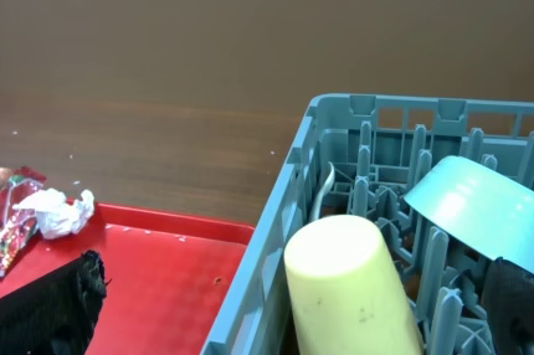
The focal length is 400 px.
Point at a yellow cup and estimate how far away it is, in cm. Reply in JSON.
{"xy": [350, 307], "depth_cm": 20.6}
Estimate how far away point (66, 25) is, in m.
0.71
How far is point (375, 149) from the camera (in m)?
0.47
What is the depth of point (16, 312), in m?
0.07
